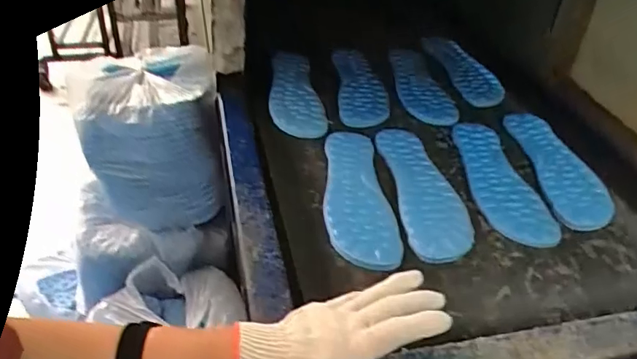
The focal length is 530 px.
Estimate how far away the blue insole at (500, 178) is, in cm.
69.9
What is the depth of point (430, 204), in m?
0.67
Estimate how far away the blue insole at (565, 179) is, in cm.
73.7
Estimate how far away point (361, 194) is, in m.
0.65
